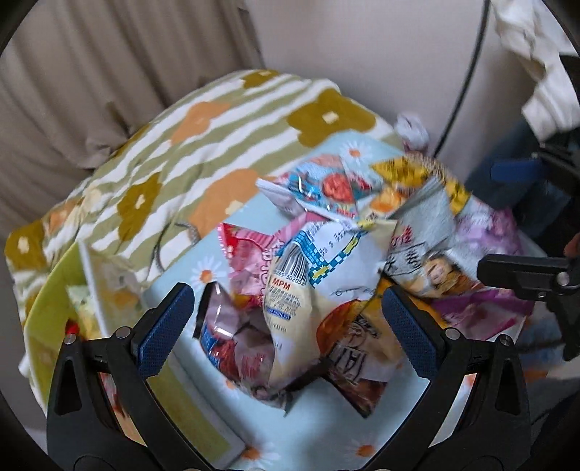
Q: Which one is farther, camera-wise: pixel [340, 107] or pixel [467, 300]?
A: pixel [340, 107]
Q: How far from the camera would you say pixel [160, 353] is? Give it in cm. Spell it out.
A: six centimetres
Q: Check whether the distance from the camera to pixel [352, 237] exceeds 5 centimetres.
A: yes
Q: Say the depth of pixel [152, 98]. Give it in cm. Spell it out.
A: ninety-three centimetres
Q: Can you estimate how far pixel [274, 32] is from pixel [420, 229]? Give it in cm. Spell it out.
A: one hundred twenty-nine centimetres
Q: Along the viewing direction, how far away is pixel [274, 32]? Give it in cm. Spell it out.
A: eighty-eight centimetres
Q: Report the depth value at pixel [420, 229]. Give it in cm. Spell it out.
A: thirteen centimetres
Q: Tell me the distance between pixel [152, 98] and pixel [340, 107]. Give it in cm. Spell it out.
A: one hundred three centimetres
